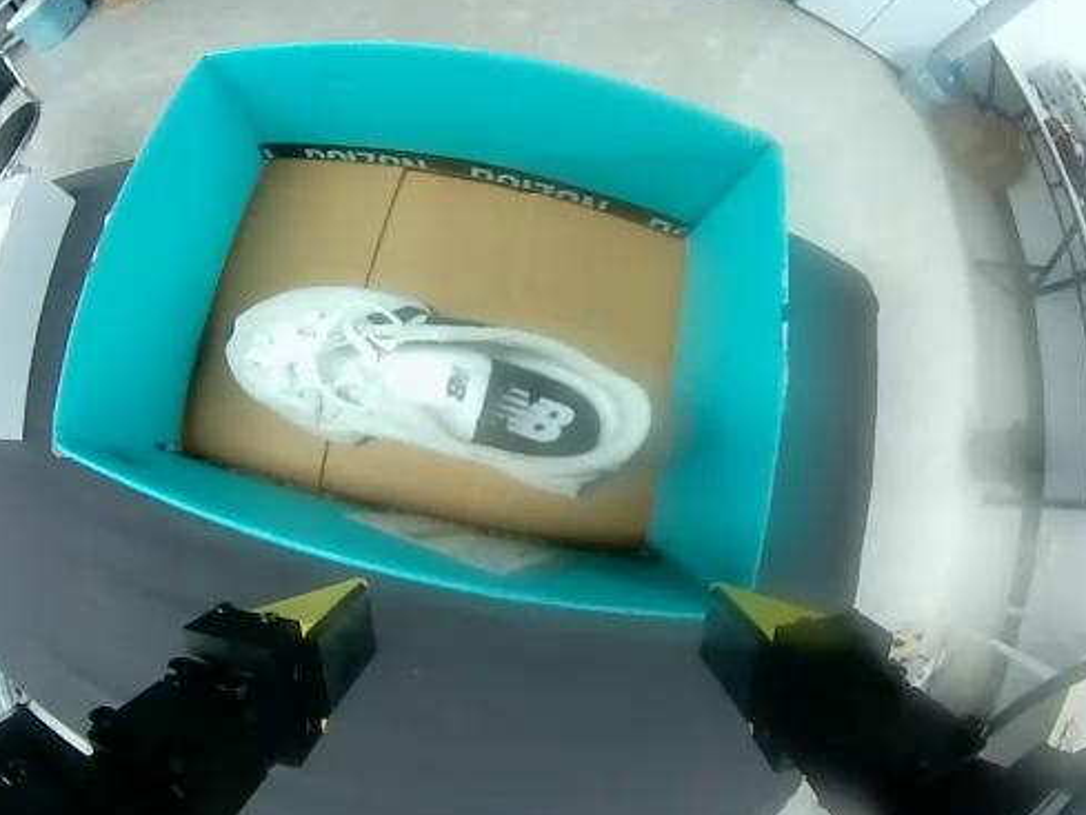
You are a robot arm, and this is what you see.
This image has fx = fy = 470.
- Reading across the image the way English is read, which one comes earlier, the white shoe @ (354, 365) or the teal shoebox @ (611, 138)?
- the white shoe
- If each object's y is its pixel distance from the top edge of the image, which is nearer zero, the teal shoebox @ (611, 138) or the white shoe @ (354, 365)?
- the teal shoebox
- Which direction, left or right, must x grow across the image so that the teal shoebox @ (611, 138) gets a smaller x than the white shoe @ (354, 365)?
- left
